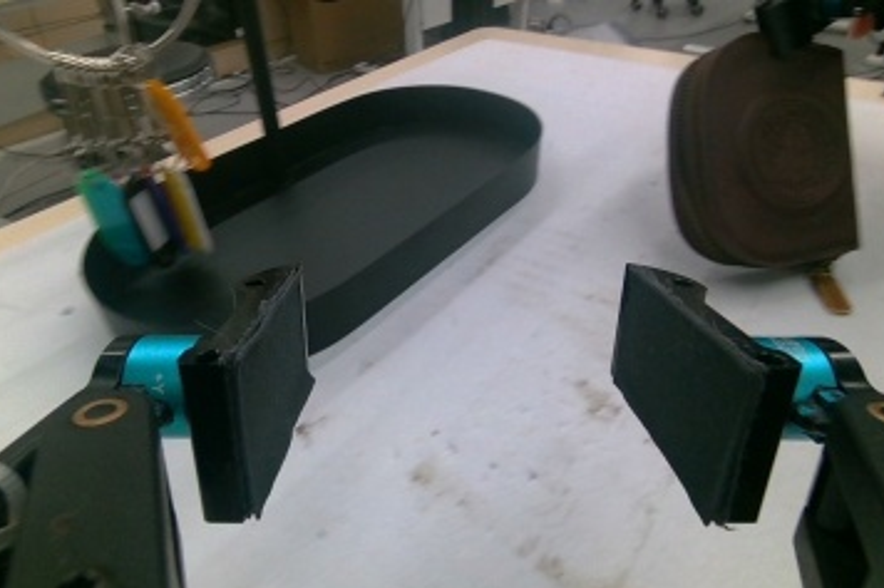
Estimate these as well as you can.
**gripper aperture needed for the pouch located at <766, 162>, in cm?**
Roughly 8.5cm.

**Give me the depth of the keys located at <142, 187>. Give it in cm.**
That's 25.5cm.

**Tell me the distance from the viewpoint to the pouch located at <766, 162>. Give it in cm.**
24.5cm.

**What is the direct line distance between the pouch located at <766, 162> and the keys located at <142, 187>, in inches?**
approx 11.4in

